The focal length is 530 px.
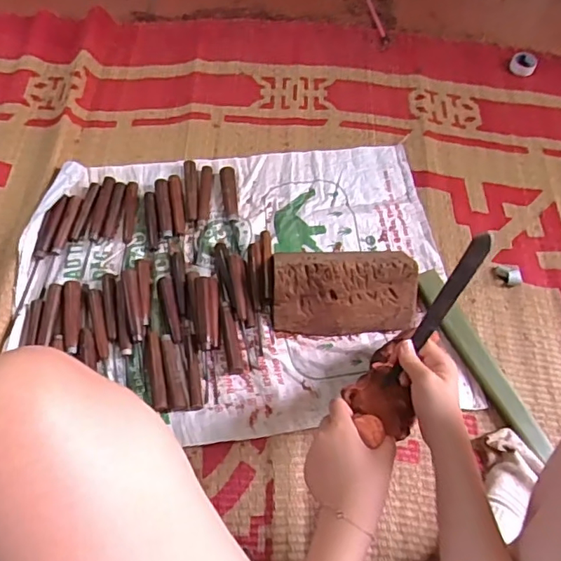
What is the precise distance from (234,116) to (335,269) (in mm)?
393

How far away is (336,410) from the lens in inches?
20.69

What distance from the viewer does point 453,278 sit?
1.823 feet

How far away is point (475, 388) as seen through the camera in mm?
756

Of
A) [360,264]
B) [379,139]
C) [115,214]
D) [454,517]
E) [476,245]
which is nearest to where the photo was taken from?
[454,517]

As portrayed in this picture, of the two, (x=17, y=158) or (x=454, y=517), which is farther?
(x=17, y=158)

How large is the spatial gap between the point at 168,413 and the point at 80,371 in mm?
379

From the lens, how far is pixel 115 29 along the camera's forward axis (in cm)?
104.6

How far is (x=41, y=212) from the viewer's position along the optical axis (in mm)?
814

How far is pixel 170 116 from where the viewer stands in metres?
0.962

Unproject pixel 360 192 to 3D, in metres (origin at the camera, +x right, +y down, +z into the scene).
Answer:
(0.134, -0.148, 0.892)

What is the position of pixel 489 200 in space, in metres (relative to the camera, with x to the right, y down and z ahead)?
(0.353, -0.135, 0.898)

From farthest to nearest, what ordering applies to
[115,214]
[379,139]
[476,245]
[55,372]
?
[379,139]
[115,214]
[476,245]
[55,372]

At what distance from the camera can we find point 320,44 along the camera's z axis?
1046mm

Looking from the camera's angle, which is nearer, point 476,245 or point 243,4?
point 476,245

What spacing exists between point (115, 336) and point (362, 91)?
24.95 inches

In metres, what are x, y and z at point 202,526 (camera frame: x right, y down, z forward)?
(-0.055, 0.174, 0.378)

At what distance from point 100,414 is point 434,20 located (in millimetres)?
1055

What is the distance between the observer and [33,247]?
79.8 centimetres

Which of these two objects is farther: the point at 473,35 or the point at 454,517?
the point at 473,35

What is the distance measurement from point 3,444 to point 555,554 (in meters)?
0.406

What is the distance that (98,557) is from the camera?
315 mm

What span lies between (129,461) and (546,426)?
2.068ft
